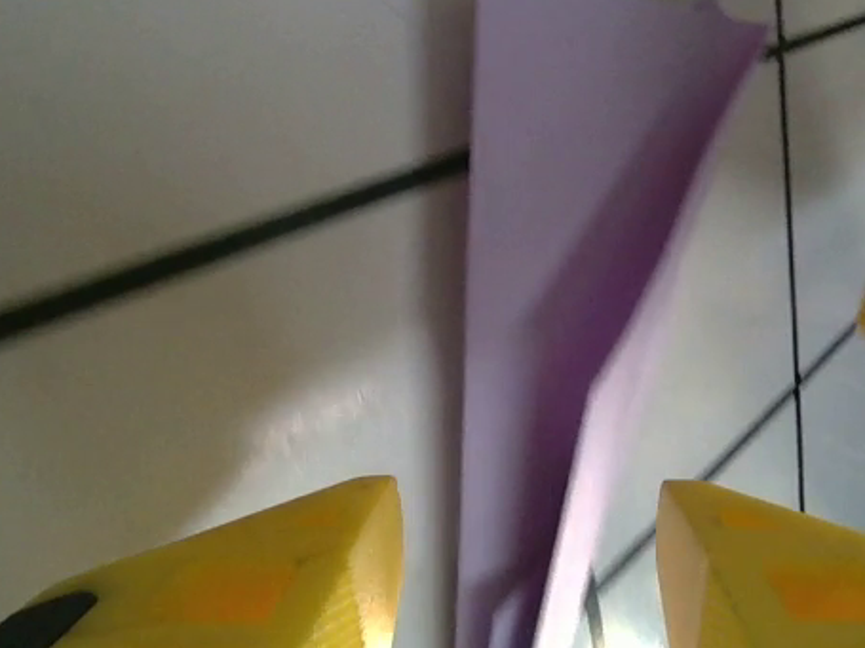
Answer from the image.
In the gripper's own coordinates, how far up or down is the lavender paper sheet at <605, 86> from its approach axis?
35 millimeters up

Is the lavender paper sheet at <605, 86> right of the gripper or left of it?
Right

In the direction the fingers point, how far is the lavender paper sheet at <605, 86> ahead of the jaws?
About 74 millimeters

